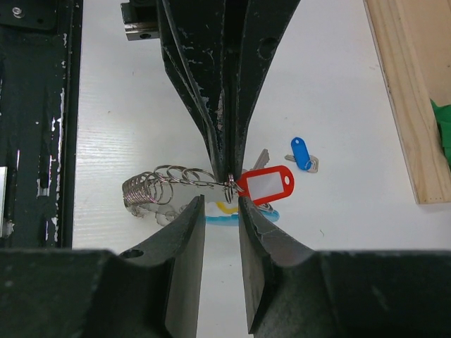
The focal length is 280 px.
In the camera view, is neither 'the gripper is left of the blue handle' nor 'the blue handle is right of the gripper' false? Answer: yes
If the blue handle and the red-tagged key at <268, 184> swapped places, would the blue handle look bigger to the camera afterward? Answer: yes
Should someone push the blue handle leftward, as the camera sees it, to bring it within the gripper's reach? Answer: yes
